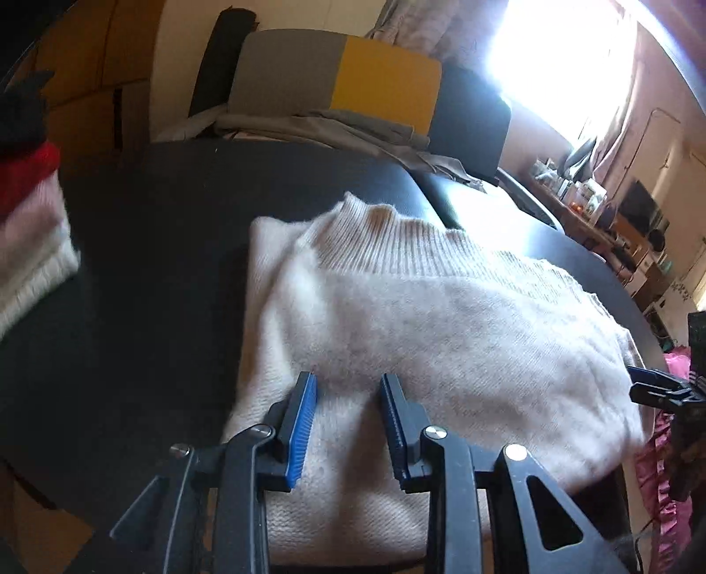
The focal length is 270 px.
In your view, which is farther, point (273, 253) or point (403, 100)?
point (403, 100)

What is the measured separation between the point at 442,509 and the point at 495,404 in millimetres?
82

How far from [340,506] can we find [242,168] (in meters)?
0.343

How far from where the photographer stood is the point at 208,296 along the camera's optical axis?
147 millimetres

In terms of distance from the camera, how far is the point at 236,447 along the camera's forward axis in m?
0.061

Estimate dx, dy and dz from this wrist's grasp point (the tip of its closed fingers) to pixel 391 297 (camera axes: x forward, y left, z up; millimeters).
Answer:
(12, -23, 39)

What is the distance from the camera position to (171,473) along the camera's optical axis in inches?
1.93

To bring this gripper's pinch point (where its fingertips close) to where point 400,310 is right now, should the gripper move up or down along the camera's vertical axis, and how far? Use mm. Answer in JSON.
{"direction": "up", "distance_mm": 33}

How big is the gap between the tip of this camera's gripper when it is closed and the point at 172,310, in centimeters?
10.6

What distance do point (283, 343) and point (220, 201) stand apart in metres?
0.183

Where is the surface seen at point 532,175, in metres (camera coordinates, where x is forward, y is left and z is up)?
(1.092, -0.997, 0.706)

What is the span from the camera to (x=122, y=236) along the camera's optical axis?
0.160 meters

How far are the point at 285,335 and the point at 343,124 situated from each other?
80.6 centimetres

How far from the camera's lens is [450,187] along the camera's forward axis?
18.06 inches

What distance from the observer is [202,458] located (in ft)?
0.194

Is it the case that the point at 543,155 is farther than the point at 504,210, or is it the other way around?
the point at 543,155

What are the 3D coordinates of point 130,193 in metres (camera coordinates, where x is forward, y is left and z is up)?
(0.205, 0.235, 0.123)

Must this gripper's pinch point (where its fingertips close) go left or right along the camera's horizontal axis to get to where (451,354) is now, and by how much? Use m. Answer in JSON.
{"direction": "right", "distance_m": 0.050}

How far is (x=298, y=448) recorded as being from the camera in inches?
2.81

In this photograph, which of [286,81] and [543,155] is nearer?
[286,81]

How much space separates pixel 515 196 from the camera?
86.1cm

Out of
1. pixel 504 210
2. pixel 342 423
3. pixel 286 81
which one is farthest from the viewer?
pixel 286 81

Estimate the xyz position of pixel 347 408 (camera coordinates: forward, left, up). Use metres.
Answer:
(0.104, 0.000, -0.041)

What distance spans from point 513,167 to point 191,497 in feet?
5.363

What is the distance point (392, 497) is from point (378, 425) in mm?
30

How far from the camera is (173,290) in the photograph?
0.143 meters

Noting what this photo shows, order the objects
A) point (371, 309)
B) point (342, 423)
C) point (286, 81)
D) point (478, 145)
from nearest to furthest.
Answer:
point (342, 423) < point (371, 309) < point (286, 81) < point (478, 145)
